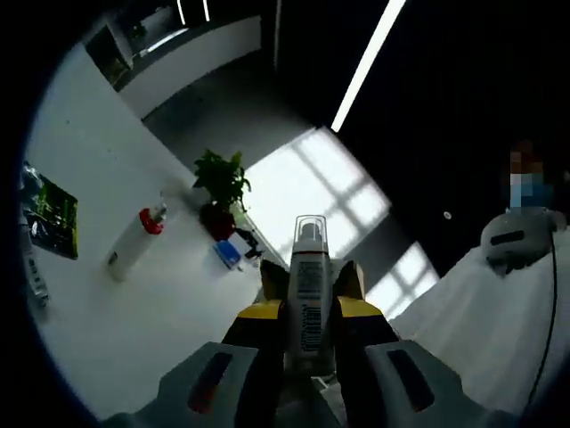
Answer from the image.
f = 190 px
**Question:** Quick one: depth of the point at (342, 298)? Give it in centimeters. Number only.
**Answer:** 10

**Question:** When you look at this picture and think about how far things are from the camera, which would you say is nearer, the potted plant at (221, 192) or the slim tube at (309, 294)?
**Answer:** slim tube

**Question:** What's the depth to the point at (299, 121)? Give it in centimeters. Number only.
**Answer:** 258

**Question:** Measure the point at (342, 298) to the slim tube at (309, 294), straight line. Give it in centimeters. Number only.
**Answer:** 2

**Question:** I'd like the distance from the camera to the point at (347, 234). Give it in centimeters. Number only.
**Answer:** 247

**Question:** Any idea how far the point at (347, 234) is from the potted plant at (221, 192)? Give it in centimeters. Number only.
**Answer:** 189

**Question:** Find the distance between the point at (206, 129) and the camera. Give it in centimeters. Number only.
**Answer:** 228

